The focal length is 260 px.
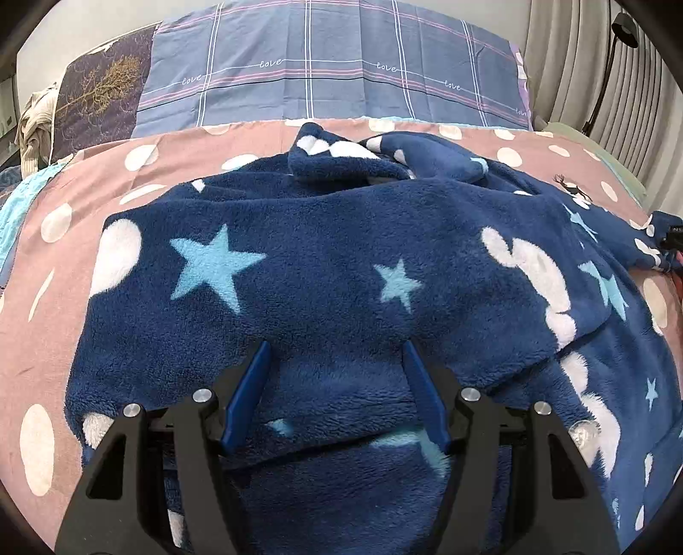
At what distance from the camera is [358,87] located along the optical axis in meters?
0.607

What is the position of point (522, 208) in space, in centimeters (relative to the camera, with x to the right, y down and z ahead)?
(13.5, -5.2, 15.5)

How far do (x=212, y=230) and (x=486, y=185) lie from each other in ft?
0.757

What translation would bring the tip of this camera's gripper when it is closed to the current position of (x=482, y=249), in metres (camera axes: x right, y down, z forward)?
(0.080, -0.051, 0.001)

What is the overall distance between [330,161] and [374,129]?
0.450m

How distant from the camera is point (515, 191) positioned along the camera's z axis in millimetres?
210

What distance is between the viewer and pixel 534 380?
9.3 cm

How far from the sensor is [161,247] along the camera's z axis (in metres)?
0.124

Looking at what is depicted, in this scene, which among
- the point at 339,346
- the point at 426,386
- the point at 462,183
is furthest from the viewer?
the point at 462,183

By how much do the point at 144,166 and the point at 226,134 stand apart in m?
0.196

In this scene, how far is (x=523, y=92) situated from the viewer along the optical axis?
2.285ft

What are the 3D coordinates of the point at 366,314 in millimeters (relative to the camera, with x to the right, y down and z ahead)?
(12, 16, 113)

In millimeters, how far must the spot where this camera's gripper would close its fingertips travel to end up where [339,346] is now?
24

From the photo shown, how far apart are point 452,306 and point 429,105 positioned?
81.7 cm

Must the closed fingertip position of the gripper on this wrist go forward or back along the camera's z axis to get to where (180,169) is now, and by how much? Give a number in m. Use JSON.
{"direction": "forward", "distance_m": 0.226}

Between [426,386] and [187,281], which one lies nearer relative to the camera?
[426,386]

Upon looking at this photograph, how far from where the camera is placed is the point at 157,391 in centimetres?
8.4

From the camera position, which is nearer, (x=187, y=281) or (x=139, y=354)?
(x=139, y=354)

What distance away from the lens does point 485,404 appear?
0.065m

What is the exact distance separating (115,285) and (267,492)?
128mm

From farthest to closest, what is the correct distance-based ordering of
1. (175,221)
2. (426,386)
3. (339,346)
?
(175,221) > (339,346) > (426,386)

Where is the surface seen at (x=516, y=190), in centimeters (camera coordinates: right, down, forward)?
(18.0, -8.9, 21.1)

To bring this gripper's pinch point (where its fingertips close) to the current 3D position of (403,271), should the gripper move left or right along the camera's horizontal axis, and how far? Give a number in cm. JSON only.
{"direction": "right", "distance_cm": 3.1}

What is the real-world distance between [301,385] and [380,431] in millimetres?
36

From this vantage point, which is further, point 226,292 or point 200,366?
point 226,292

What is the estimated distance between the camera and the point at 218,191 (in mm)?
172

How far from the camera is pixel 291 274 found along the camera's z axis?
0.400 ft
